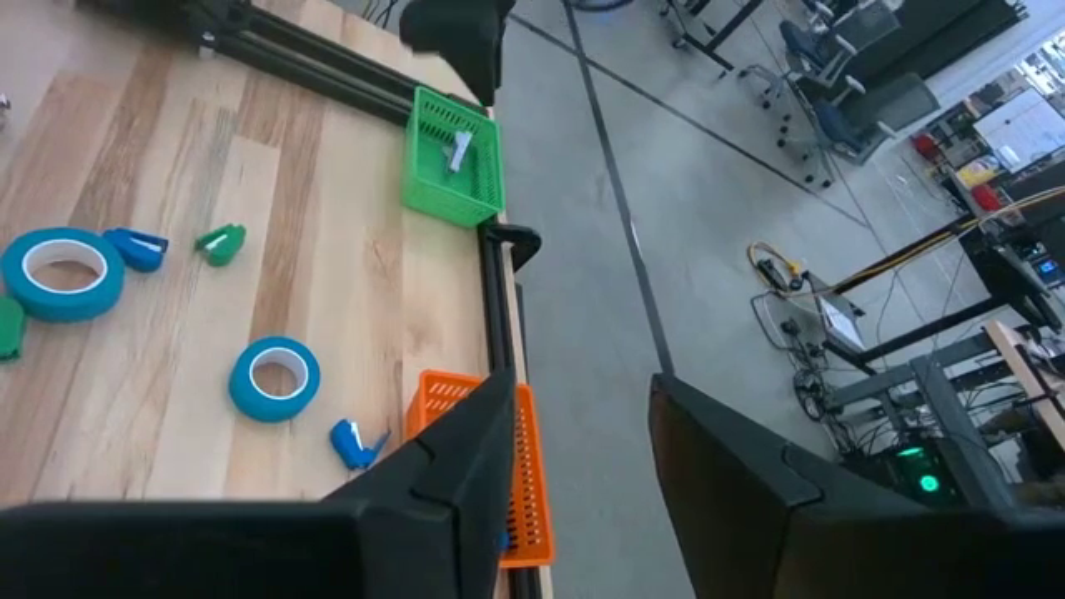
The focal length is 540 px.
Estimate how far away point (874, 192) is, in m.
5.251
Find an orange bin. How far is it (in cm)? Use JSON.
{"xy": [445, 388], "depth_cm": 46.9}
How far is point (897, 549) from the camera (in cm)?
4.3
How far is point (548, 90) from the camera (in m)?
2.804
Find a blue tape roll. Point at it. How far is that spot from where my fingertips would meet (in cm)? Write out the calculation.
Where the fingertips would meet: pixel (585, 393), depth ~ 10.9 cm
Blue tape roll: pixel (60, 243), depth ~ 36.6 cm
Forward = object depth - fingertip depth = 36.6 - 10.9 = 25.7 cm
Right of the fingertips ~ -33.3 cm
Down from the fingertips ~ -5.8 cm
Distance = sqrt(forward**2 + right**2 + down**2) = sqrt(25.7**2 + (-33.3)**2 + (-5.8)**2) = 42.5 cm
